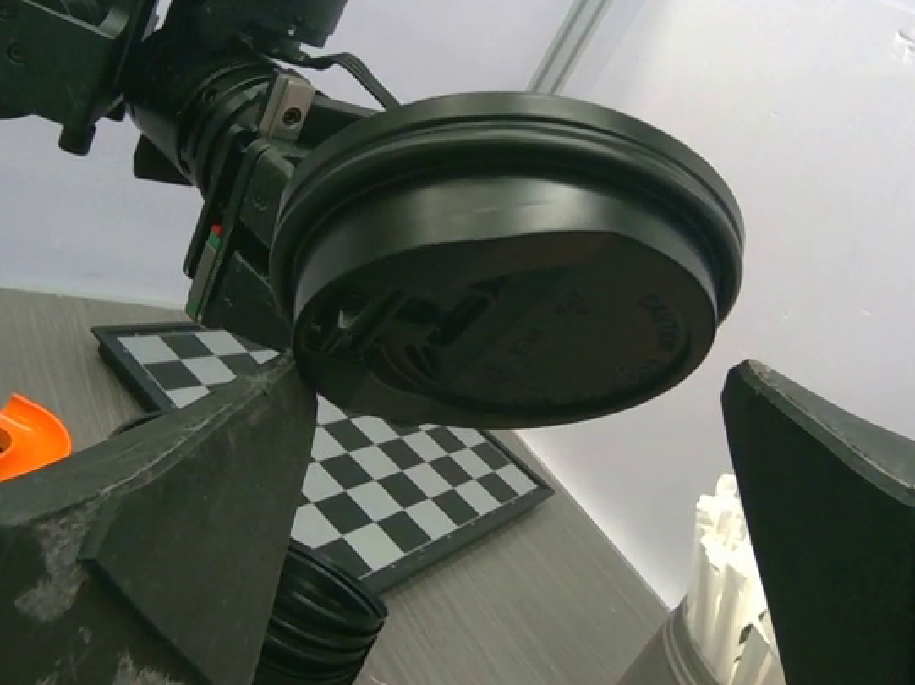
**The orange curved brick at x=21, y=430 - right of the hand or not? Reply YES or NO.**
NO

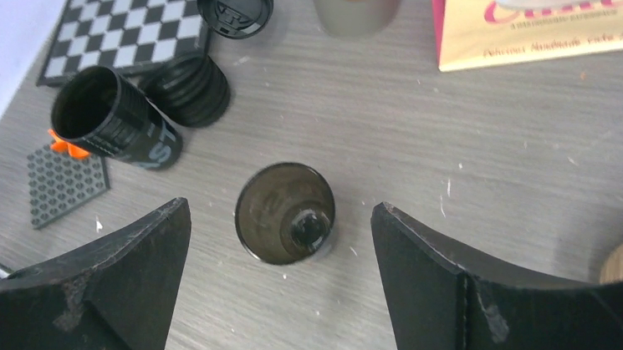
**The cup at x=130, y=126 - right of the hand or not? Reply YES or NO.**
NO

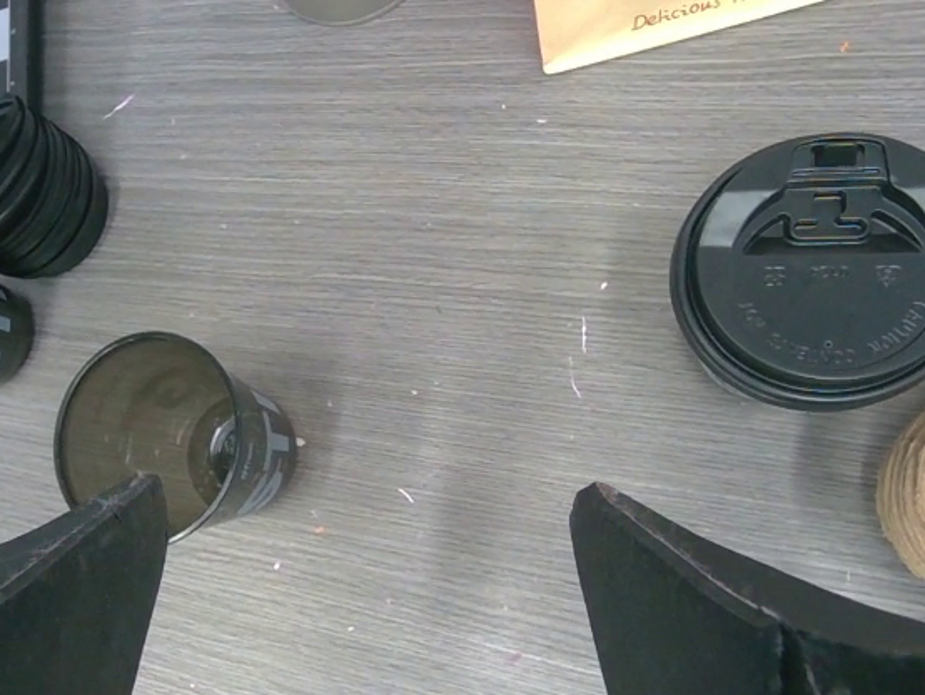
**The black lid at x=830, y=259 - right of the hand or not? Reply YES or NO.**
YES

